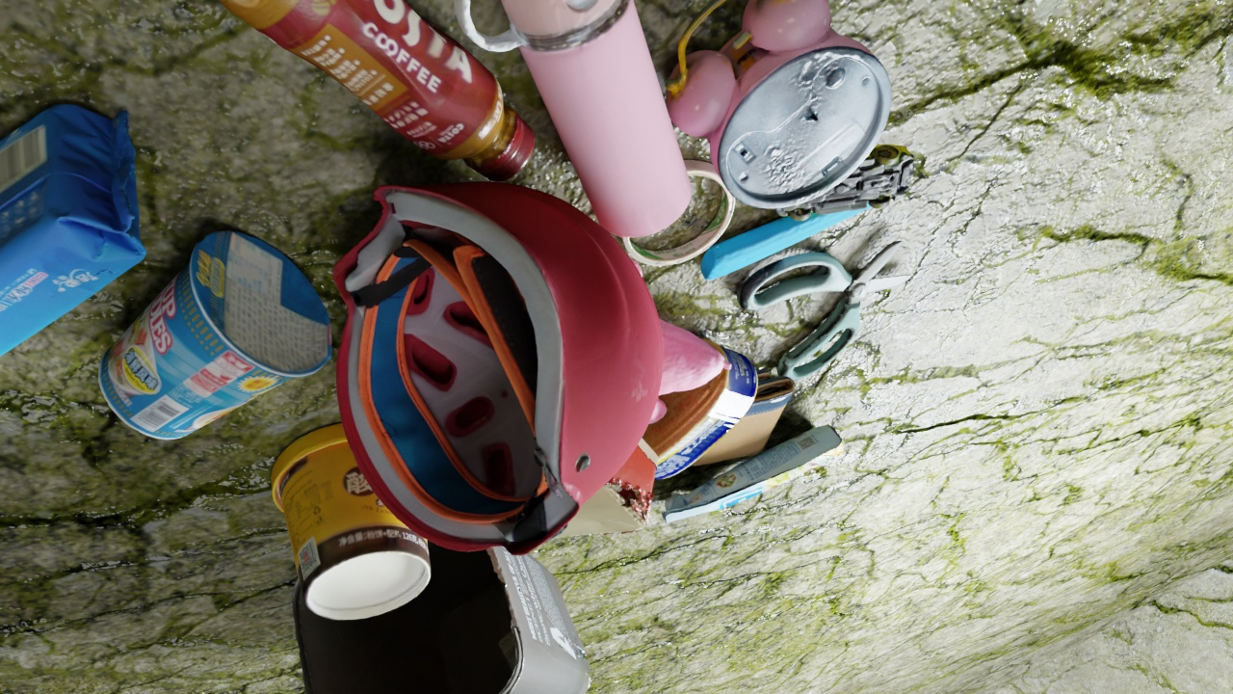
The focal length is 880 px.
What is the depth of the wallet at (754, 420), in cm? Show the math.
Opposite edges: (693, 464), (794, 382)
Physical size across the view ≈ 12.3 cm
Size in pixels = √((794 - 693)² + (464 - 382)²) = 130 px
Distance = focal length · physical size / size in pixels = 880 · 12.3 / 130 = 83.3 cm
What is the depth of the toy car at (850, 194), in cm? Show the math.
Opposite edges: (794, 219), (906, 147)
Physical size across the view ≈ 9.7 cm
Size in pixels = √((906 - 794)² + (219 - 147)²) = 133 px
Distance = focal length · physical size / size in pixels = 880 · 9.7 / 133 = 64.2 cm
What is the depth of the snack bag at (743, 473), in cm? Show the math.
Opposite edges: (664, 519), (840, 437)
Physical size across the view ≈ 19.7 cm
Size in pixels = √((840 - 664)² + (519 - 437)²) = 194 px
Distance = focal length · physical size / size in pixels = 880 · 19.7 / 194 = 89.4 cm
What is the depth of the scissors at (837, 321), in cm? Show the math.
Opposite edges: (757, 310), (895, 242)
Physical size across the view ≈ 13.2 cm
Size in pixels = √((895 - 757)² + (310 - 242)²) = 154 px
Distance = focal length · physical size / size in pixels = 880 · 13.2 / 154 = 75.4 cm
